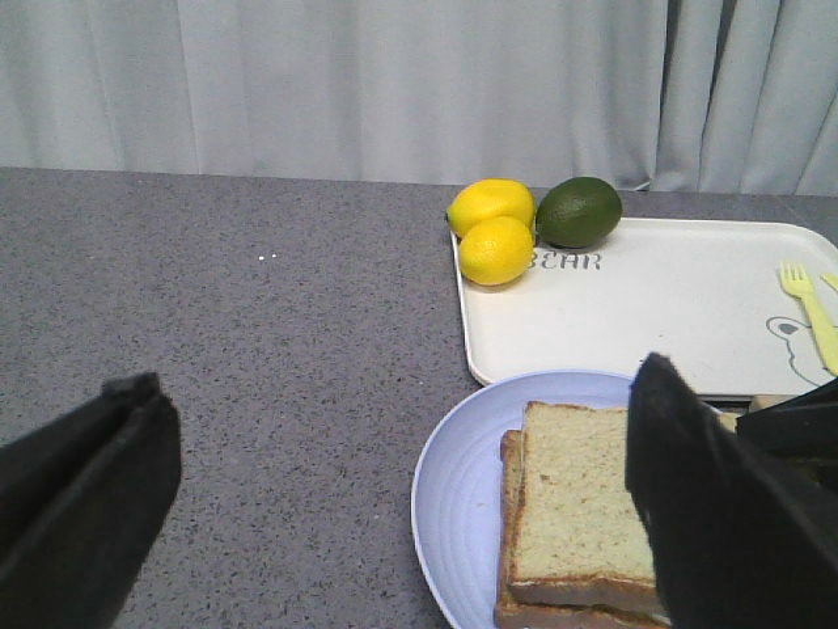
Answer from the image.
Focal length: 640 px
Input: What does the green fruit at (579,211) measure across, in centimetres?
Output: 8.0 centimetres.
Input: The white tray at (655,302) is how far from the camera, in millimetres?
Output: 566 millimetres.
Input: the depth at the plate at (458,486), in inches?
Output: 14.8 inches.
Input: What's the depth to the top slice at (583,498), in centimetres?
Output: 34.9 centimetres.
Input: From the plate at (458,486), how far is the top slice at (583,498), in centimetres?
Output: 7.1 centimetres.
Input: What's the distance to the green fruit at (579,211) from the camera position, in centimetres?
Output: 59.5 centimetres.
